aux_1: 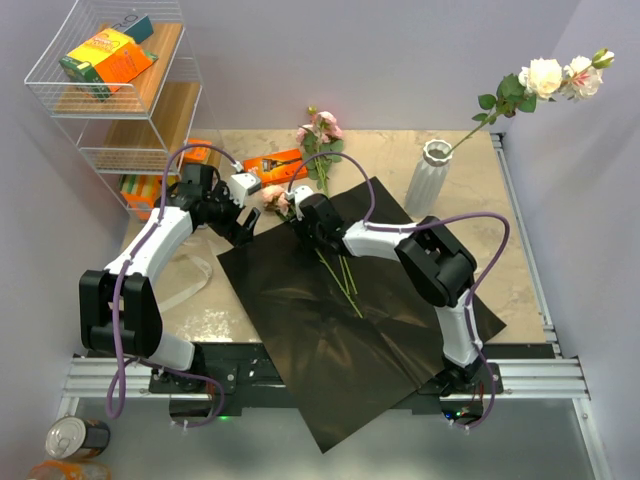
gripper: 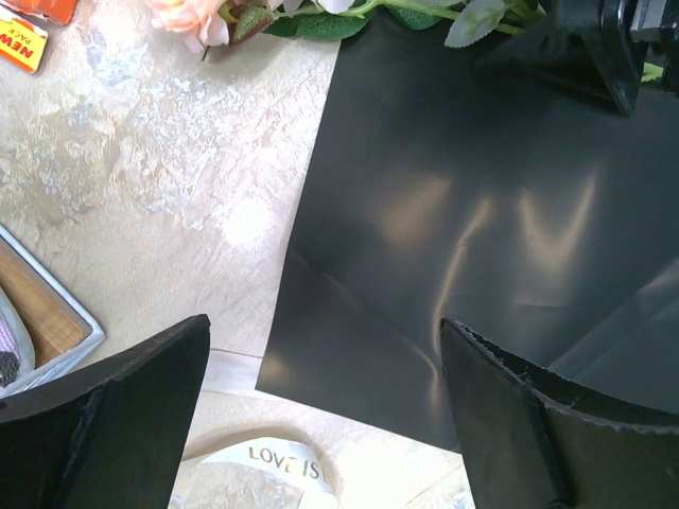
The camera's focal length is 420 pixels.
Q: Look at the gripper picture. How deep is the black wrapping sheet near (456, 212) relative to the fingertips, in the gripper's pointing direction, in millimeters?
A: Approx. 103 millimetres.
